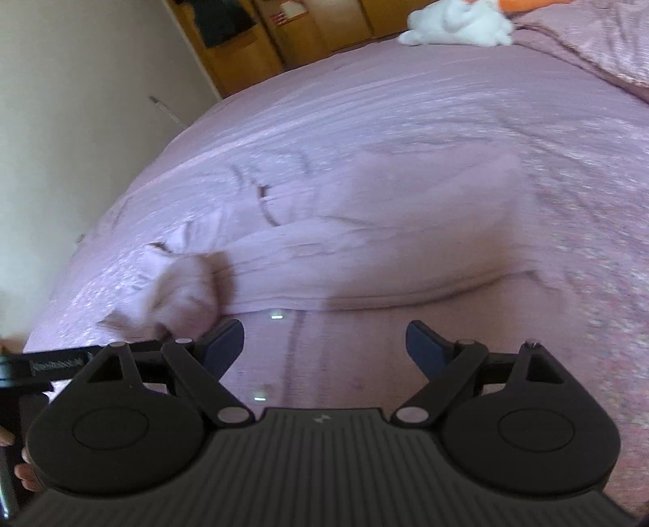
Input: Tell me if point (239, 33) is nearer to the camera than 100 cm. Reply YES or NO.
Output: NO
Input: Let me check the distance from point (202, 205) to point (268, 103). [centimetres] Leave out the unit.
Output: 55.4
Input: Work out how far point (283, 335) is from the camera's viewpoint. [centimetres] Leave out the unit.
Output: 23.4
